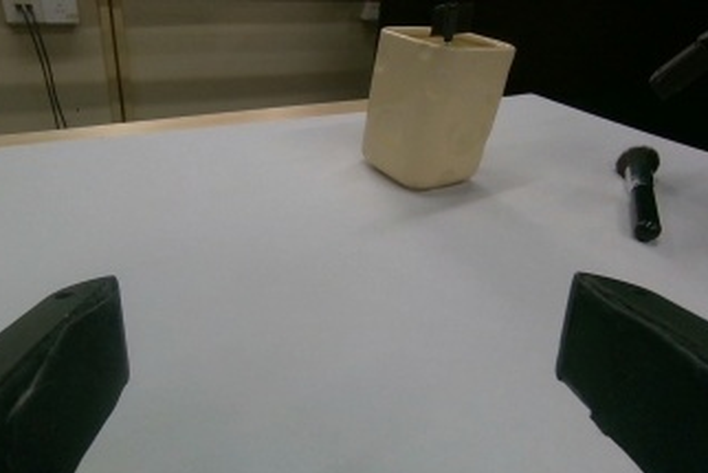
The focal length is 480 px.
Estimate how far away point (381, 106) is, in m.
0.374
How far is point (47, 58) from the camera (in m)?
1.262
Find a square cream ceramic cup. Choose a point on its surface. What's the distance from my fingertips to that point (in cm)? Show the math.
Where the fingertips would meet: pixel (339, 292), depth: about 11.2 cm
Square cream ceramic cup: pixel (438, 80), depth: about 32.8 cm
Forward = object depth - fingertip depth = 32.8 - 11.2 = 21.6 cm
Right of the fingertips: about 9.0 cm
Down from the fingertips: about -13.4 cm
Total distance = sqrt(forward^2 + right^2 + down^2) = sqrt(21.6^2 + 9.0^2 + (-13.4)^2) = 27.0 cm
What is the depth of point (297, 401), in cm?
20.2
